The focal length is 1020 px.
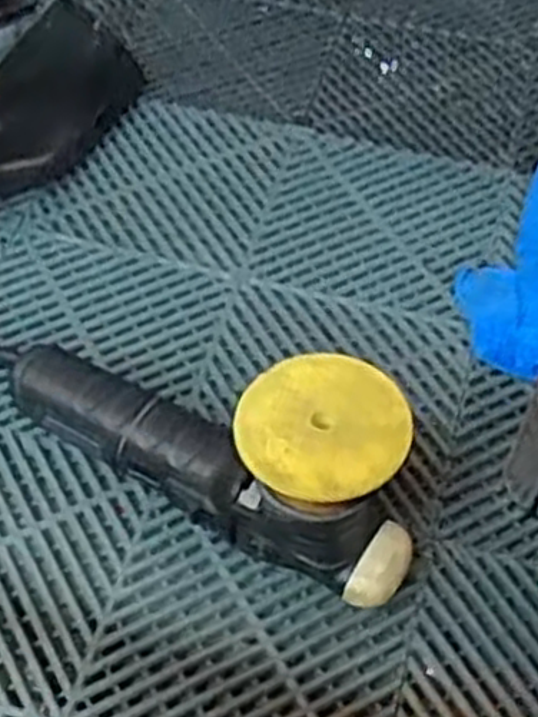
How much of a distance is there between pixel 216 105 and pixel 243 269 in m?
0.21

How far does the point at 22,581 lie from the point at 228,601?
141 mm

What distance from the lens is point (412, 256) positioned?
0.87 m

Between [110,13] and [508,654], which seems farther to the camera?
[110,13]

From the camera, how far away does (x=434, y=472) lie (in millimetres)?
741

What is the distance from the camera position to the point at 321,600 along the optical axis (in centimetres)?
67.1

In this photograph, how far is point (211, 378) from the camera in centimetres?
78.8

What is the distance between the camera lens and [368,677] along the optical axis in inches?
25.14

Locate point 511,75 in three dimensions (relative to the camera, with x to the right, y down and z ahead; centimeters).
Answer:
(23.3, -27.0, 101.5)

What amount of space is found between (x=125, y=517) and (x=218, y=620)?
10.3 centimetres

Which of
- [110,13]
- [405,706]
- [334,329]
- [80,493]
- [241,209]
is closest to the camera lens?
[405,706]

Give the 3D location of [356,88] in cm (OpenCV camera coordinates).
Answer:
(8.3, -25.6, 100.3)

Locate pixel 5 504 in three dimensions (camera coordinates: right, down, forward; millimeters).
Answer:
(-188, 104, 712)

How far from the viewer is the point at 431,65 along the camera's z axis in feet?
3.37

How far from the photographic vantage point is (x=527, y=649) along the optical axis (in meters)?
0.65

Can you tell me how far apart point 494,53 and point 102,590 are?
67.1cm

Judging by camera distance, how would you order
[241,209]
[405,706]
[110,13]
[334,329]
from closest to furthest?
[405,706]
[334,329]
[241,209]
[110,13]

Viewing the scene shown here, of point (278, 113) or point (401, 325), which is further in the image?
point (278, 113)

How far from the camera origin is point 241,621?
2.165ft

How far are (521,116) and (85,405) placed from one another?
528mm

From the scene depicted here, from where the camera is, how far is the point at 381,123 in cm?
97.7

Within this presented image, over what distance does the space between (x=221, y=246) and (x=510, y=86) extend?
13.56 inches

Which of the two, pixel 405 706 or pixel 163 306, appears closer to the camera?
pixel 405 706
